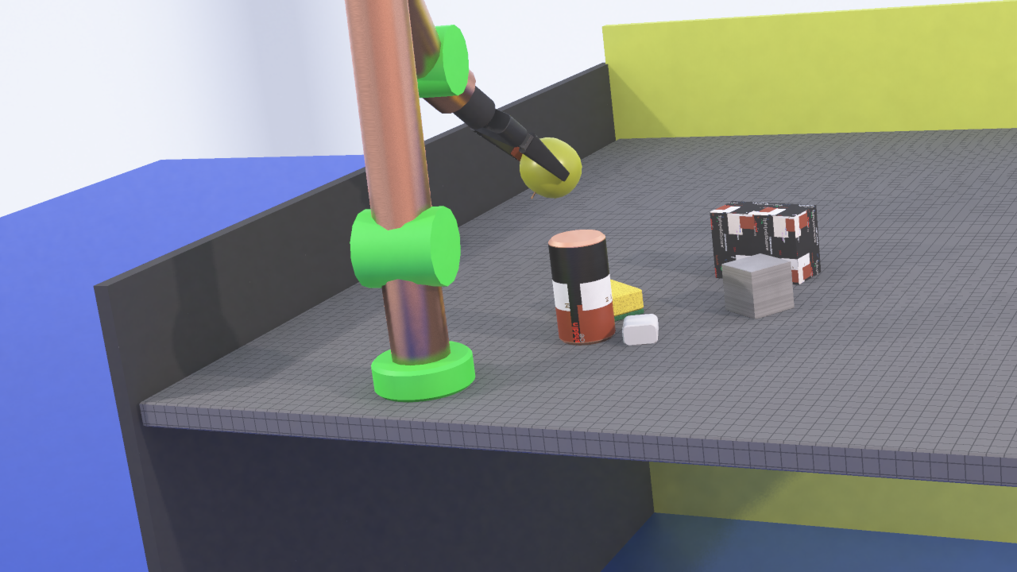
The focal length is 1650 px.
I want to know how far the block seen at <758, 286> is from the can seen at <581, 287>. Tell me briefly. ~21 cm
I want to know how far point <751, 214> is from the camera. Tell me briefly. Approximately 203 cm.
For the log: distance between point <106, 187> and the box seen at <767, 235>? Tell me briefly. 591 cm
how far away is the box seen at <767, 235> from the camera in this shot
Tell me briefly. 202 cm or so.
Would you say the block seen at <758, 286> lies more than 100 cm from where the camera is? (yes/no) yes
